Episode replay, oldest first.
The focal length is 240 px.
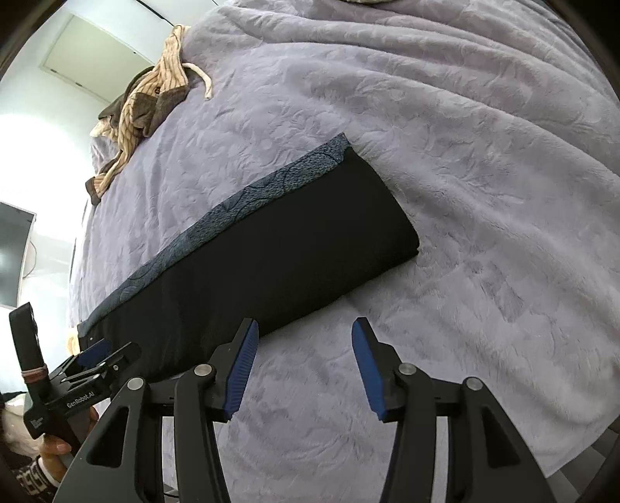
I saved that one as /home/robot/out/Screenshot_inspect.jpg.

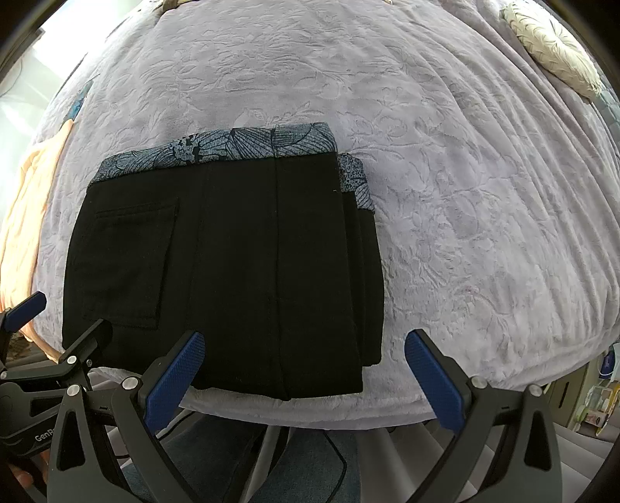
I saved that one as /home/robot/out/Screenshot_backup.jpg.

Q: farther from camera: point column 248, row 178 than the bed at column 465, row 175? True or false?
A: false
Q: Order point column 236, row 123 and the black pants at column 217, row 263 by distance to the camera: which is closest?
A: the black pants at column 217, row 263
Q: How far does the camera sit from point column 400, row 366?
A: approximately 0.176m
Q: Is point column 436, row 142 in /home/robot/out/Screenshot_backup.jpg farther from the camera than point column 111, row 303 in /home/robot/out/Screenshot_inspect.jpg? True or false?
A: false
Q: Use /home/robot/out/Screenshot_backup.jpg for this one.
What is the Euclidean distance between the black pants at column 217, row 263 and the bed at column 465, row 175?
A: approximately 0.264m
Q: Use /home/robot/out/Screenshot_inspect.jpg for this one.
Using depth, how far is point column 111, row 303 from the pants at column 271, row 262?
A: approximately 0.418m
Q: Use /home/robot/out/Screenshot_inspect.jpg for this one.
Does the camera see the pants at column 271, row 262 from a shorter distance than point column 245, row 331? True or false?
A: false
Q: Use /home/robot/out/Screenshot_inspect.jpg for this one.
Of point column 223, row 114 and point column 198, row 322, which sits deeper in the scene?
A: point column 223, row 114
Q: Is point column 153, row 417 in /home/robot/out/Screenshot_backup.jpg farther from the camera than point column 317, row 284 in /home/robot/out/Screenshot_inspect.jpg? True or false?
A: false
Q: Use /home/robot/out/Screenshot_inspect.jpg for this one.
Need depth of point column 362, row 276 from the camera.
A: approximately 0.188m
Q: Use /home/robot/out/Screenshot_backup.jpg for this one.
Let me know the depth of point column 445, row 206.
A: approximately 0.201m
